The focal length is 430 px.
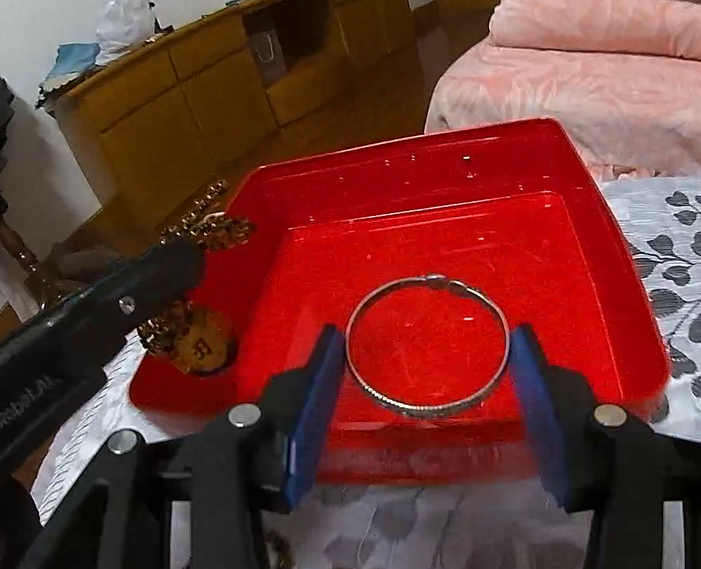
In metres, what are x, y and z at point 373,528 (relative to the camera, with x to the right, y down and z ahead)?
(0.006, 0.118, 0.183)

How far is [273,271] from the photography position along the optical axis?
1.138 feet

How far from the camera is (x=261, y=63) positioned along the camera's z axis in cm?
168.9

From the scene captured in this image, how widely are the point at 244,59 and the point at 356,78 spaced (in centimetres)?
76.2

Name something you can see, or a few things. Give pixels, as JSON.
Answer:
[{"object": "silver bangle", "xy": [427, 343]}]

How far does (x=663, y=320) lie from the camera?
197mm

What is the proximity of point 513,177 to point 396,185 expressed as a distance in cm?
9.3

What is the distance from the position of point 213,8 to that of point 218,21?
56.1 centimetres

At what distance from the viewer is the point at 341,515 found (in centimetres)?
19.3

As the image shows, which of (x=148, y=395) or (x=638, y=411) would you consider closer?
(x=638, y=411)

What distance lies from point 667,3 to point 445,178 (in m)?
0.64

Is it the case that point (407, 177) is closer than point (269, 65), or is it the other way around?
point (407, 177)

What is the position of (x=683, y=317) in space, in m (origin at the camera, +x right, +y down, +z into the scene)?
(0.189, 0.025, 0.192)

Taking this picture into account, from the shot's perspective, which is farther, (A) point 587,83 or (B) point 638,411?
(A) point 587,83

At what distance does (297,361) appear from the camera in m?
0.27

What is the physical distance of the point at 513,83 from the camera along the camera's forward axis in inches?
24.24

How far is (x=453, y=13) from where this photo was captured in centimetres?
304.1

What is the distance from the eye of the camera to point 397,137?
1.54 metres
